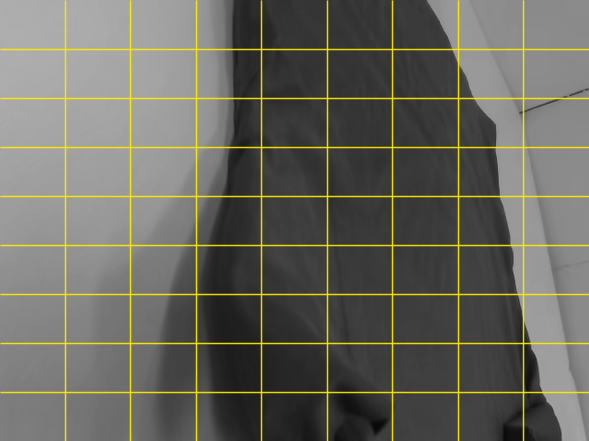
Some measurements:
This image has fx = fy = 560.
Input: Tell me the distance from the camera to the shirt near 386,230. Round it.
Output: 38 centimetres
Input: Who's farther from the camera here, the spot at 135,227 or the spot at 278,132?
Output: the spot at 278,132
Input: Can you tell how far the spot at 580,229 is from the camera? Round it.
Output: 105 centimetres
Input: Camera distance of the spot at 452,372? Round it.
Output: 41 centimetres
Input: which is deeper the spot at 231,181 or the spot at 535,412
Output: the spot at 535,412
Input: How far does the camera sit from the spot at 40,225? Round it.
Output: 16 centimetres
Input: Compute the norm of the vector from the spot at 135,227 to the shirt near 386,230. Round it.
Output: 22 centimetres
